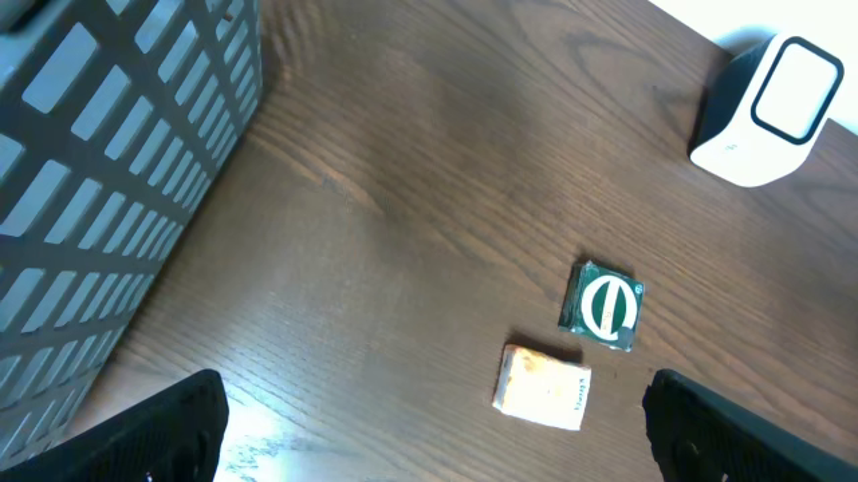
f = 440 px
For the box, the width is 7.3 centimeters.
The Euclidean distance from the box at pixel (x=544, y=388) to the scanner at pixel (x=764, y=109) measures 32.7 centimeters.
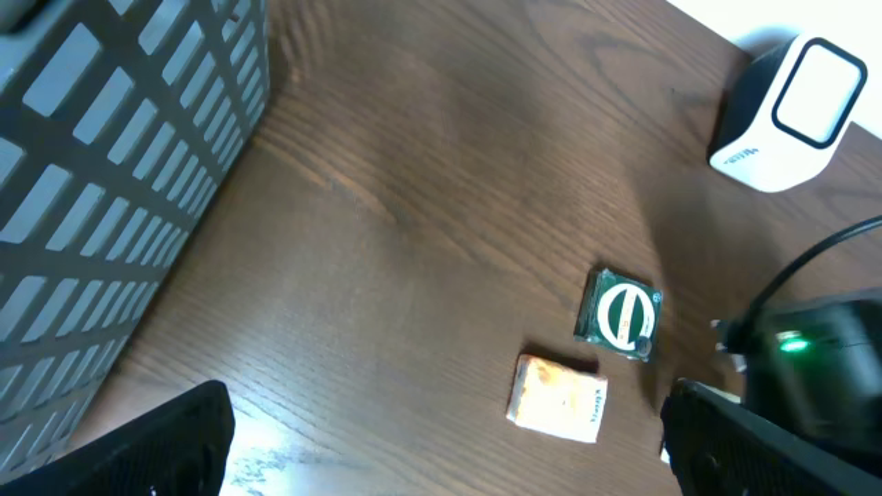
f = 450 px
For the green round-logo packet, the width is 6.7 centimeters.
The Euclidean distance from the green round-logo packet at pixel (x=623, y=314) to the orange box at pixel (x=558, y=400) measures 9.4 centimeters.
